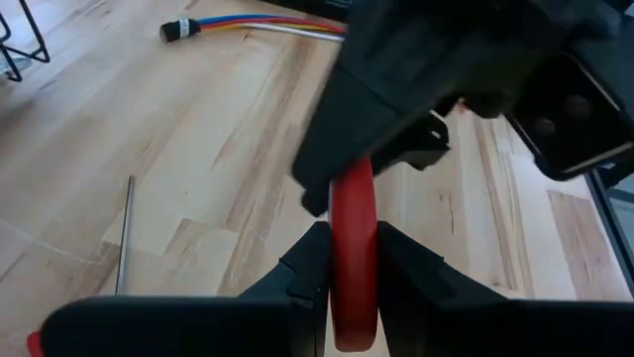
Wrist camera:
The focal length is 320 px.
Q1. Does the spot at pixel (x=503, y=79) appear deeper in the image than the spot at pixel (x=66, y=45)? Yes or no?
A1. no

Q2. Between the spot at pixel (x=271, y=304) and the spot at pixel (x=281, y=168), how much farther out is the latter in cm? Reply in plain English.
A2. The gap is 24.5 centimetres.

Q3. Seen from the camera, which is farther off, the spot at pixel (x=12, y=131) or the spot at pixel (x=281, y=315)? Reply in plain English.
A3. Looks like the spot at pixel (x=12, y=131).

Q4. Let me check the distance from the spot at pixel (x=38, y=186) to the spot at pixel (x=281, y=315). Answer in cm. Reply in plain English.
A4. Around 28.4 centimetres, point to point.

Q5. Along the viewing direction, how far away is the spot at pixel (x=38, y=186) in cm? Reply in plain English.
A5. 23.3 centimetres.

